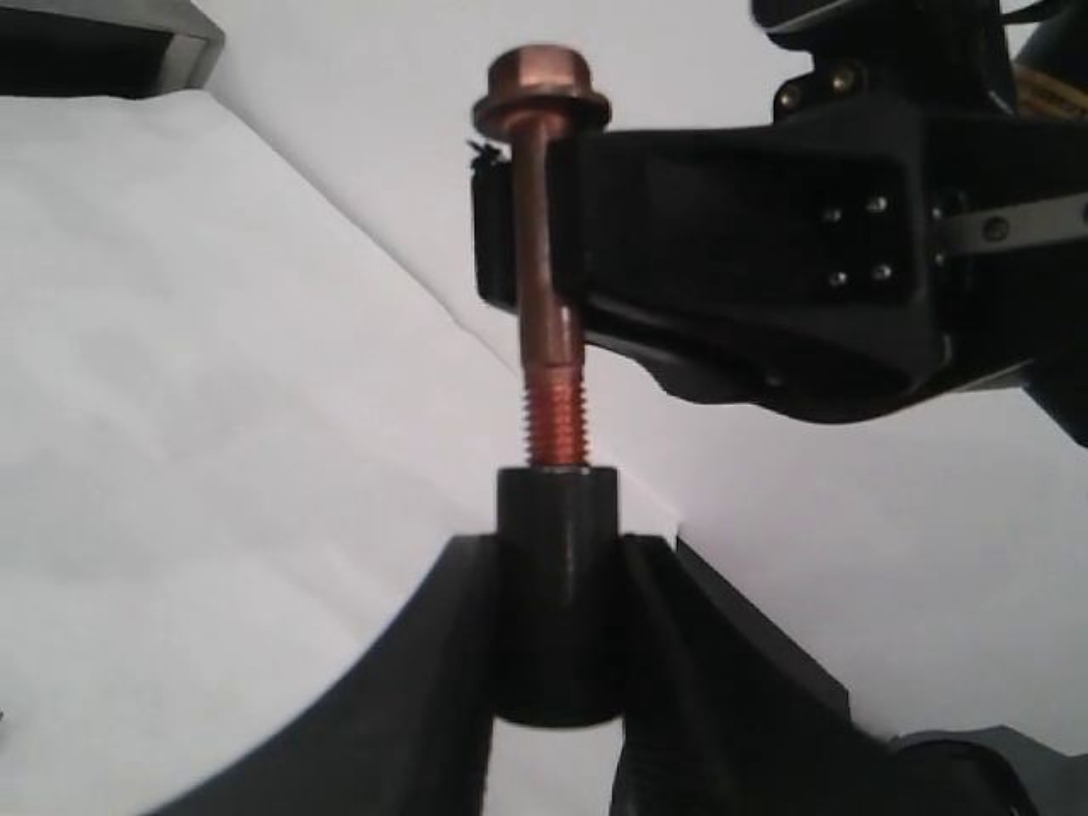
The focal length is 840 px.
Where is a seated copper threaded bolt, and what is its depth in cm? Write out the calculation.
Location: (541, 101)
Edges: (541, 45), (541, 464)
Size in pixels = 464 - 45 = 419 px
Actual size ≈ 5.7 cm
Depth = focal length · actual size / size in pixels = 840 · 5.7 / 419 = 11.4 cm
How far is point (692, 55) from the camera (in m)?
0.639
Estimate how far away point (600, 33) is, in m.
0.659
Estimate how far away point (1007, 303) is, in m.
0.144
